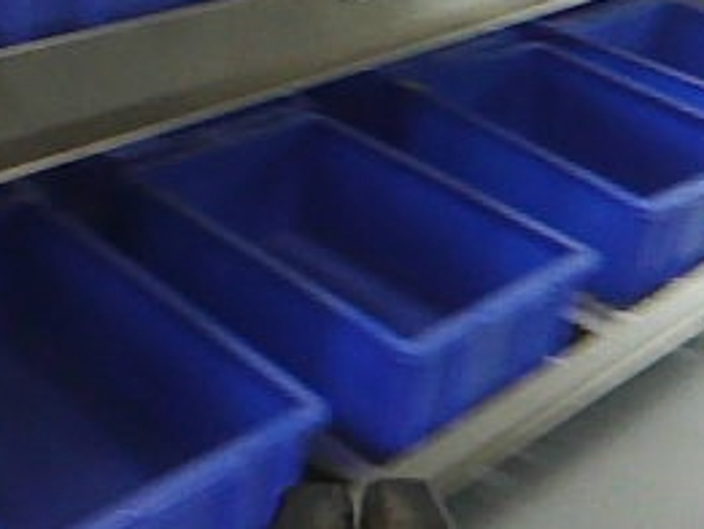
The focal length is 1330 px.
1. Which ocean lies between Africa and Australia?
The Indian Ocean lies between Africa and Australia.
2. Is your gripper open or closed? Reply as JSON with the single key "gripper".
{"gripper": "closed"}
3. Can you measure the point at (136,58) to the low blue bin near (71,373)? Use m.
0.63 m.
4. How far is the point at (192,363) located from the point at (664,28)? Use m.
1.38 m.
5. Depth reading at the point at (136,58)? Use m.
1.04 m.
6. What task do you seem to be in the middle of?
I seem to be moving past or towards a shelf of storage bins, perhaps to pick something up or put something away.
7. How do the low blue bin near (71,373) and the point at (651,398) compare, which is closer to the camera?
The low blue bin near (71,373).
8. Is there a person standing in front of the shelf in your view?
No, there is no person in view.
